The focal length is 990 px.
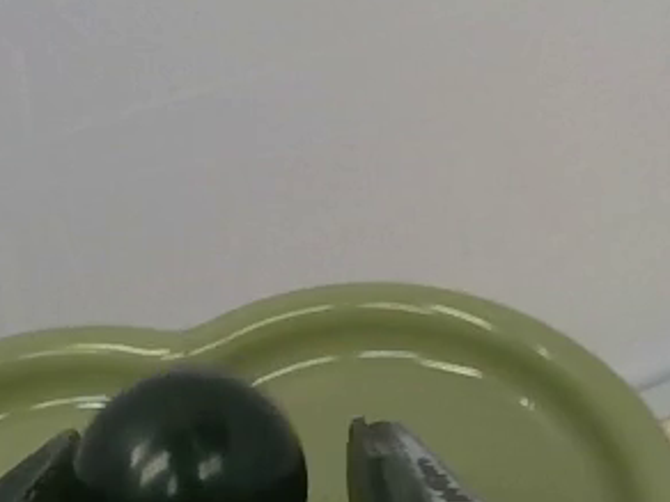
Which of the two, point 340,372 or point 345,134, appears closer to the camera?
point 340,372

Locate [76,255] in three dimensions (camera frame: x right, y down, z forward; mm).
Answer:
(-95, 2, 359)

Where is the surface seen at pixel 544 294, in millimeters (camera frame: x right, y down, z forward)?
(100, 21, 480)

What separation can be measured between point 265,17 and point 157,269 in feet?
0.34

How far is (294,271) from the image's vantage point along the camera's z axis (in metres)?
0.41

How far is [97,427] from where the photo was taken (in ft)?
0.39

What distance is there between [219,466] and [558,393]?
113 millimetres

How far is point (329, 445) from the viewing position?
21.0 centimetres

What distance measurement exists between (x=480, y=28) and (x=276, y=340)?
7.87 inches

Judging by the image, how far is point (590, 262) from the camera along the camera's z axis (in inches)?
19.01

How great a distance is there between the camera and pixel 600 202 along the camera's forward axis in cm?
46.4

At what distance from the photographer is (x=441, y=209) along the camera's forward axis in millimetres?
424

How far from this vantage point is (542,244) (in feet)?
1.52

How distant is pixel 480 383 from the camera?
0.22m

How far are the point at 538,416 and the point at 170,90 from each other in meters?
0.19

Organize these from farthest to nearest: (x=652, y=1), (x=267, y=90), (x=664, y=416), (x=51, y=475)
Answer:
1. (x=664, y=416)
2. (x=652, y=1)
3. (x=267, y=90)
4. (x=51, y=475)

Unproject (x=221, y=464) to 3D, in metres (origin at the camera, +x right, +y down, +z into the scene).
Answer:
(-0.013, 0.025, 0.114)

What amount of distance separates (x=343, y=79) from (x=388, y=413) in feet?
0.61

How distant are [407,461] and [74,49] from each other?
235mm

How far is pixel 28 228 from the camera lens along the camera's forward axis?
344mm

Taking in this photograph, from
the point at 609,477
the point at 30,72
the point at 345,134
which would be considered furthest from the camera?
the point at 345,134

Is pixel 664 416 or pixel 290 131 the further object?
pixel 664 416

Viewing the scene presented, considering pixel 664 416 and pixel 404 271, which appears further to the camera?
pixel 664 416
